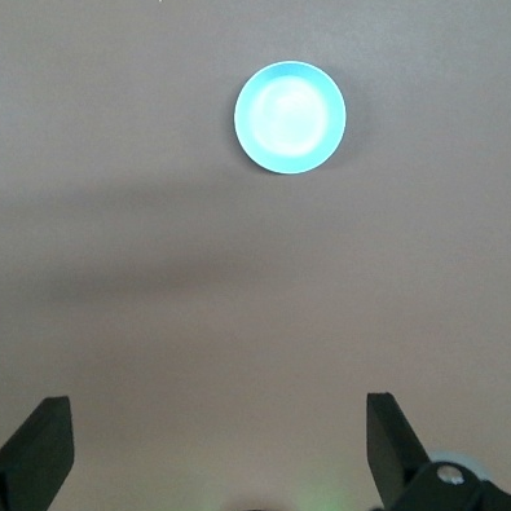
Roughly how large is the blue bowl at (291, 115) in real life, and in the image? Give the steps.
True span ≈ 12.2 cm
Opposite edges: (289, 61), (289, 173)
Apparent span = 173 − 61 = 112 px
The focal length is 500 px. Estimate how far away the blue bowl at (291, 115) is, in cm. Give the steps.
Distance from the camera = focal length × true span / apparent span = 500 × 12.2 / 112 = 54.5 cm
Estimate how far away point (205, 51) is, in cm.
56.9
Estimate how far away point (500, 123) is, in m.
0.575
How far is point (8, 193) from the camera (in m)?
0.611
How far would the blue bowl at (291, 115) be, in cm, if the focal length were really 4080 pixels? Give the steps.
Distance from the camera = focal length × true span / apparent span = 4080 × 12.2 / 112 = 444.4 cm
